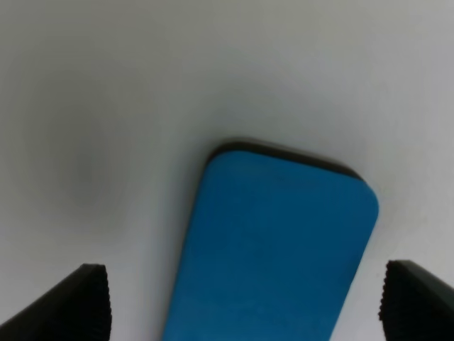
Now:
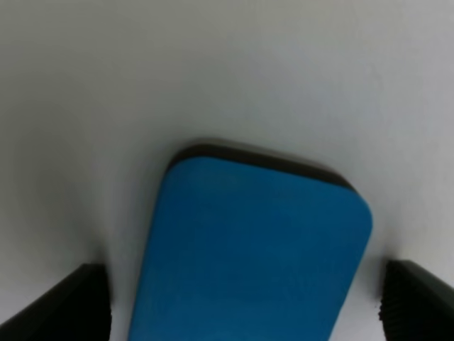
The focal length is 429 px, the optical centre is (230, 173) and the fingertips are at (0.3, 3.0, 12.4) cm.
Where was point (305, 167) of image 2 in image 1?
[322, 162]
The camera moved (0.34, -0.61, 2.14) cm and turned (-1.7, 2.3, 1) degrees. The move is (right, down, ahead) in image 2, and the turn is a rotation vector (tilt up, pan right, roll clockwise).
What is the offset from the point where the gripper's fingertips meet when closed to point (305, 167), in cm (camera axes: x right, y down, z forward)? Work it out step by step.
Same point in image 1: (322, 162)
Lens distortion: small
With the camera's turn undone = (322, 162) rotated by (1.7, -2.3, -1) degrees = (304, 148)
Parallax in y = 148 − 167 = -19 px
Pixels from centre = 148 − 173 = -25 px
Depth = (focal length × move down − pixels from centre × move ahead) / parallax = (429 × (-0.61) − (-25) × 2.14) / (-19) = (-261.69 − (-53.5)) / (-19) = -208.19 / (-19) = 11.0 cm
Right of the camera = (x − centre x) × depth / focal length = (305 − 230) × 11.0 / 429 = 1.9 cm
Down from the camera = (y − centre y) × depth / focal length = (167 − 173) × 11.0 / 429 = -0.2 cm
Offset = (right, down, depth) − fingertips = (1.9, -0.2, 11.0) − (0.3, 3.0, 12.4) = (1.6, -3.2, -1.4) cm
Is that point where the fingertips would close? no
